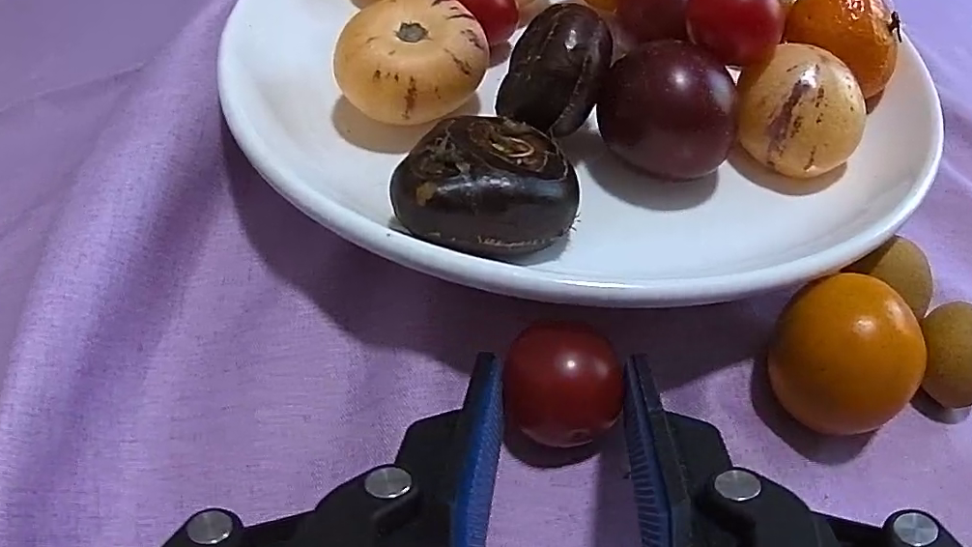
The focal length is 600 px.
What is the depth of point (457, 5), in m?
0.18
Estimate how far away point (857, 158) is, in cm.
18.5
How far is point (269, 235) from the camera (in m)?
0.16
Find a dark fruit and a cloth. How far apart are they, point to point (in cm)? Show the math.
Dark fruit: pixel (485, 186), depth ≈ 13.3 cm
Cloth: pixel (76, 239), depth ≈ 11.9 cm
Difference across the image ≈ 11.3 cm
Depth difference = 13.3 - 11.9 = 1.4 cm
Straight-line distance = sqrt(difference across the image^2 + depth difference^2) = sqrt(11.3^2 + 1.4^2) = 11.4 cm
